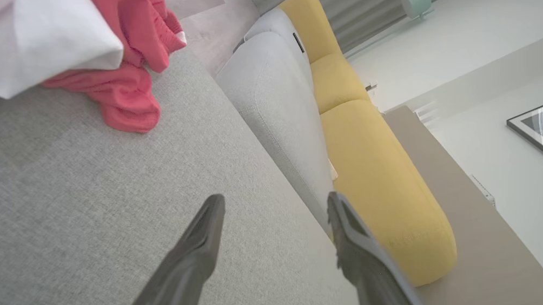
Q1. If I'm looking through this camera, how far away is the wooden ledge at x=474, y=242, in metres?
A1. 0.954 m

Q2. What's the depth to the garment at x=106, y=43, in metres?
A2. 0.141 m

Q3. Taking depth into account, what's the distance between the garment at x=106, y=43 and the wooden ledge at x=474, y=242, in metres?
A3. 1.254 m

